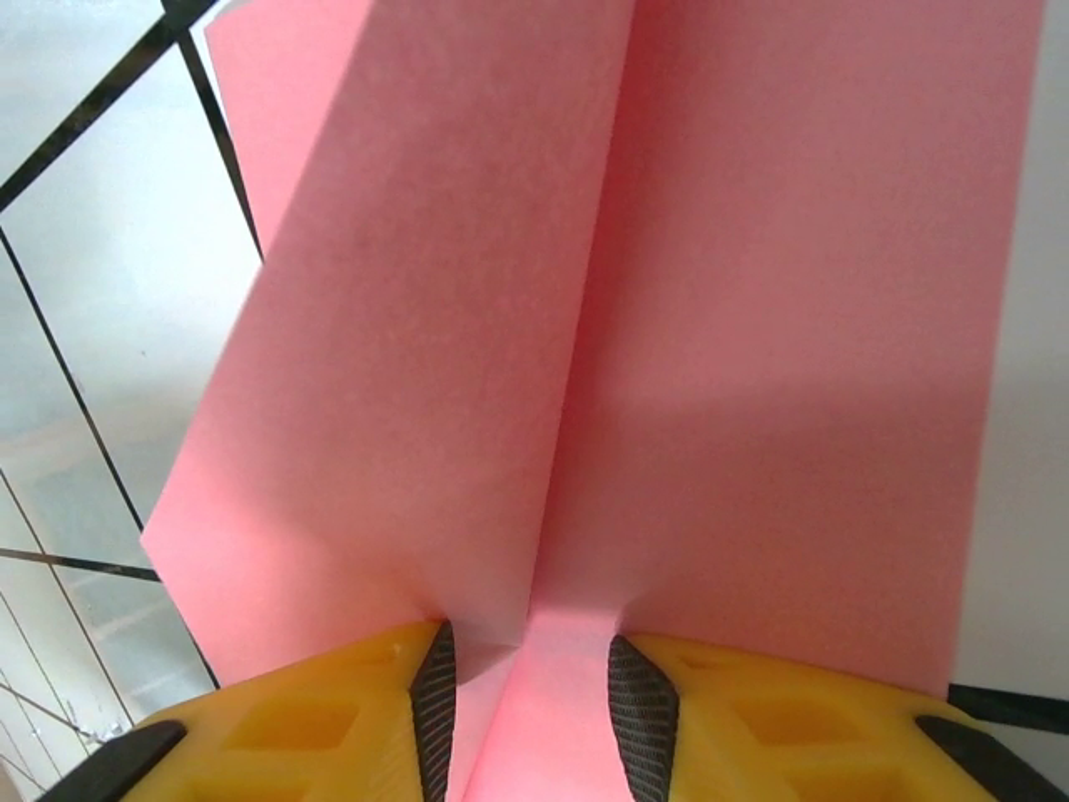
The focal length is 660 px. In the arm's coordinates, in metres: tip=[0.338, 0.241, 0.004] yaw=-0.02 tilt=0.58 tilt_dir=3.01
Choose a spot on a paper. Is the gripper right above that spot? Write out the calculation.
Paper: pixel (759, 458)
Spot straight below the gripper: (548, 651)
Offset right in the picture ≈ 0.025 m
Offset up in the picture ≈ 0.039 m
Picture right, in the arm's axes = (cos(yaw), sin(yaw)) = (cos(-0.02), sin(-0.02)) = (1.000, -0.020)
Picture up, in the arm's axes = (-sin(yaw), cos(yaw)) = (0.020, 1.000)
Move = offset right × picture right + offset up × picture up = 0.025 × (1.000, -0.020) + 0.039 × (0.020, 1.000) = (0.026, 0.038) m
Target = tip + move = (0.338, 0.241) + (0.026, 0.038) = (0.364, 0.279) m
Length of the move = √(0.026² + 0.038²) = 0.046 m
Lined up (within 0.02 m)? 0.046 ≥ 0.02, so no
